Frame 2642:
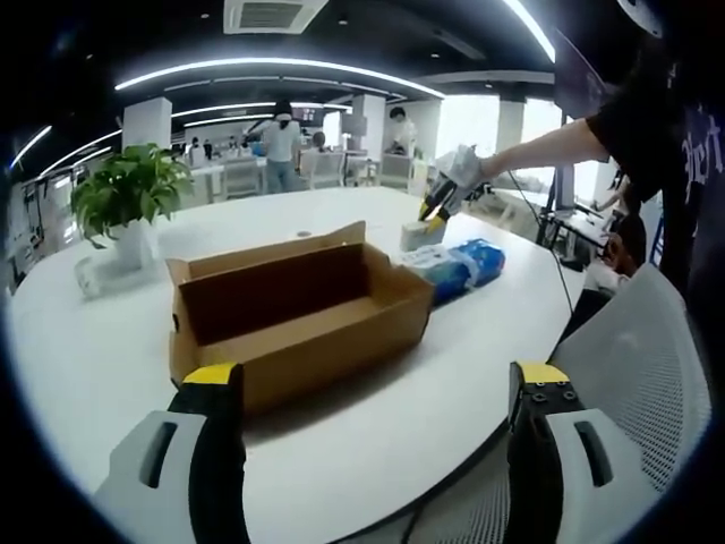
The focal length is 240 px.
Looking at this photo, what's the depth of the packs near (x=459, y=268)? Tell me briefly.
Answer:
Maybe 412 mm.
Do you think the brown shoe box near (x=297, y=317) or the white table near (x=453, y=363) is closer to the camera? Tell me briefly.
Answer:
Looks like the white table.
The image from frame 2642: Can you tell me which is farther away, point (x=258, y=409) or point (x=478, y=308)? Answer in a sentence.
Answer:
Point (x=478, y=308) is deeper.
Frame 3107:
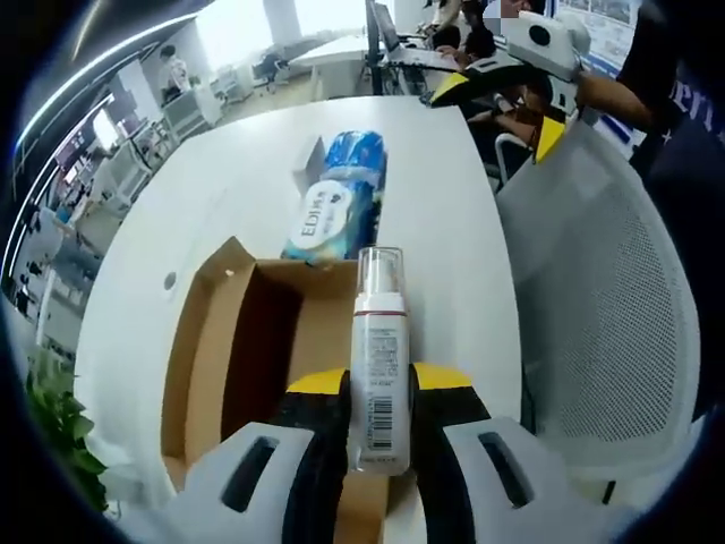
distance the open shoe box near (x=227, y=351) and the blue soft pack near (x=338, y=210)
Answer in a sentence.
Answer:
I get 208 mm.
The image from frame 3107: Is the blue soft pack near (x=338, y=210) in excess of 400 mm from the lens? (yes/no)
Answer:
no
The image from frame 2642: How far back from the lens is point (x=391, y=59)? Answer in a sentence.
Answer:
Its depth is about 3524 mm.
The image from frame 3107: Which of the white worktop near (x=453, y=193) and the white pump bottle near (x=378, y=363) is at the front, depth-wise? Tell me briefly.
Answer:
The white pump bottle, I think.
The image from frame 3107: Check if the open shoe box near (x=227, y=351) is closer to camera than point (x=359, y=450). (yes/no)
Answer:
no
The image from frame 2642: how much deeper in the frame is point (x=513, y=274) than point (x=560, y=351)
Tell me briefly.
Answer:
by 230 mm
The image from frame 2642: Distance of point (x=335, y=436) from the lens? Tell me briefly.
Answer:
Estimated at 187 mm.
